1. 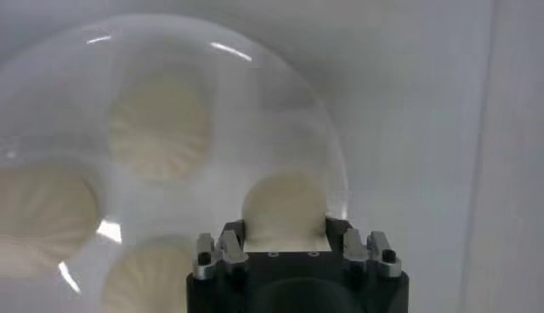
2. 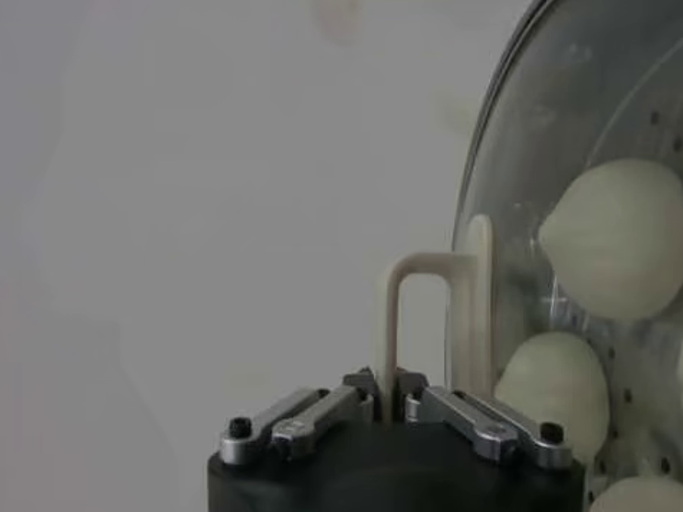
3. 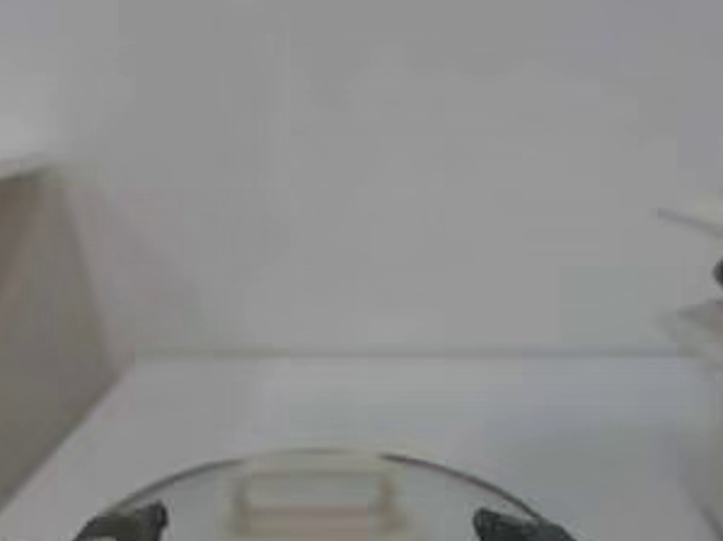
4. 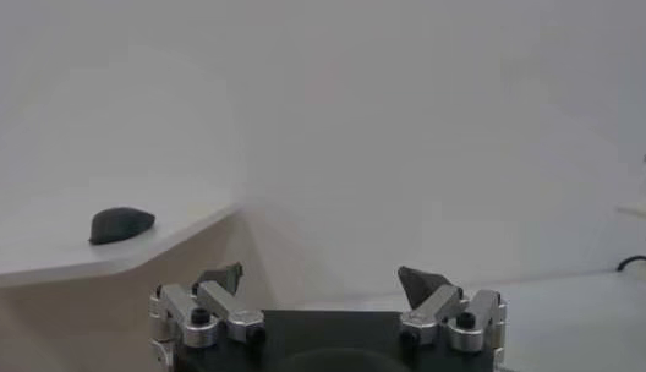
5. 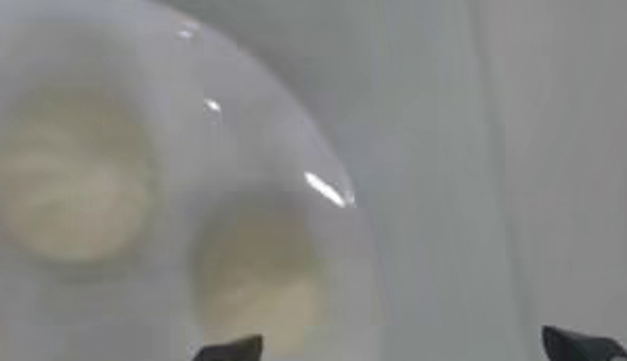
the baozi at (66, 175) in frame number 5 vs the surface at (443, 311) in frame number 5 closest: the baozi at (66, 175) in frame number 5
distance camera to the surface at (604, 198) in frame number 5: 53.3 centimetres
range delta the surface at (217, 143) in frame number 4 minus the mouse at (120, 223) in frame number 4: 19.3 centimetres
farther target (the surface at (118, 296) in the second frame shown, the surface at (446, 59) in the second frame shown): the surface at (446, 59) in the second frame shown
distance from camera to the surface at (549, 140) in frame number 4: 65.9 centimetres
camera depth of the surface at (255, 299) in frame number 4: 76.0 centimetres
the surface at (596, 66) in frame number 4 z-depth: 63.4 centimetres
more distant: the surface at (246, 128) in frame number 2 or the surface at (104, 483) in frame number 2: the surface at (246, 128) in frame number 2
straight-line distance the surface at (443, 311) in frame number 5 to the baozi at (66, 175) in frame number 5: 32.3 centimetres
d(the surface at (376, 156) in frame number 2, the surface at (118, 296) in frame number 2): 33.5 centimetres
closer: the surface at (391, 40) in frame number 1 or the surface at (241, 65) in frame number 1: the surface at (241, 65) in frame number 1
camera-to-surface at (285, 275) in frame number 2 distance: 54.2 centimetres
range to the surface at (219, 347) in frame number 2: 51.8 centimetres
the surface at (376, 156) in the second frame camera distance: 58.0 centimetres
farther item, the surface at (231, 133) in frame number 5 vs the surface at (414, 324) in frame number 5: the surface at (414, 324) in frame number 5
